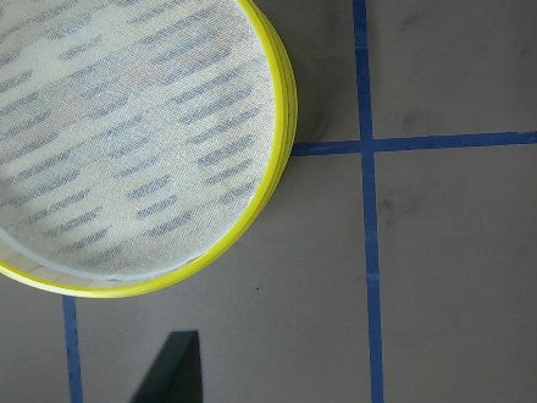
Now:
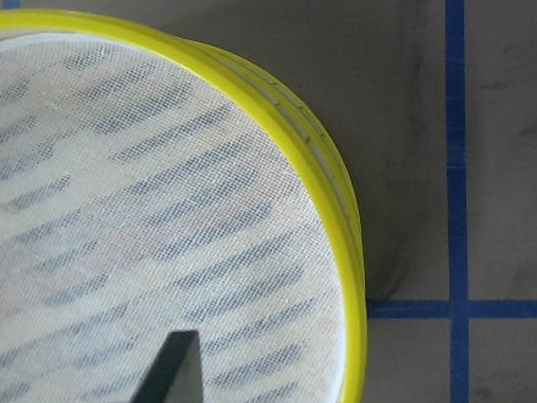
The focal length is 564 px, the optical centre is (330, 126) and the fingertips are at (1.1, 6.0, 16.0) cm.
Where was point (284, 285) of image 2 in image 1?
[241, 97]
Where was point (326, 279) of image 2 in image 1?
[266, 91]
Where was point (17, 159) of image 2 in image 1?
[68, 24]
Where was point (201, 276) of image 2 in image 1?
[189, 94]
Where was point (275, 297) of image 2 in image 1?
[235, 105]
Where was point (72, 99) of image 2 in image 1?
out of view
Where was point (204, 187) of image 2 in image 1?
[188, 37]
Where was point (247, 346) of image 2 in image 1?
[219, 137]
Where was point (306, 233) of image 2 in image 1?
[254, 64]
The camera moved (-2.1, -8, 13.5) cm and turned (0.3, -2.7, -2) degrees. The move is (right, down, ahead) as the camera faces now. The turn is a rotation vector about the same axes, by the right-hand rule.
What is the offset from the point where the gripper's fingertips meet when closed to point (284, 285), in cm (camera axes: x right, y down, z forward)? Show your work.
Match in image 1: (241, 97)
Lens distortion: small
With the camera's turn undone = (241, 97) rotated by (-0.3, 2.7, 2) degrees = (269, 98)
Parallax in y = 98 - 285 = -187 px
Pixels from centre = 98 - 126 = -28 px
Depth = (focal length · move down - pixels from centre · move ahead) / parallax = (564 · (-8) - (-28) · 13.5) / (-187) = (-4512 - (-378)) / (-187) = -4134 / (-187) = 22.1 cm
Right of the camera = (x - centre x) · depth / focal length = (284 - 330) · 22.1 / 564 = -1.8 cm
Down from the camera = (y - centre y) · depth / focal length = (285 - 126) · 22.1 / 564 = 6.2 cm
From the fingertips = (right, down, depth) - fingertips = (-1.8, 6.2, 22.1) - (1.1, 6.0, 16.0) = (-2.9, 0.2, 6.1) cm
Between the fingers? no
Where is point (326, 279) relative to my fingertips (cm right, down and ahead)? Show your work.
Match in image 1: (266, 91)
Lens distortion: small
With the camera's turn undone = (266, 91) rotated by (-0.3, 2.7, 2) degrees = (294, 92)
Parallax in y = 92 - 279 = -187 px
Pixels from centre = 92 - 126 = -34 px
Depth = (focal length · move down - pixels from centre · move ahead) / parallax = (564 · (-8) - (-34) · 13.5) / (-187) = (-4512 - (-459)) / (-187) = -4053 / (-187) = 21.7 cm
Right of the camera = (x - centre x) · depth / focal length = (326 - 330) · 21.7 / 564 = -0.2 cm
Down from the camera = (y - centre y) · depth / focal length = (279 - 126) · 21.7 / 564 = 5.9 cm
From the fingertips = (right, down, depth) - fingertips = (-0.2, 5.9, 21.7) - (1.1, 6.0, 16.0) = (-1.3, -0.1, 5.7) cm
Between the fingers? no
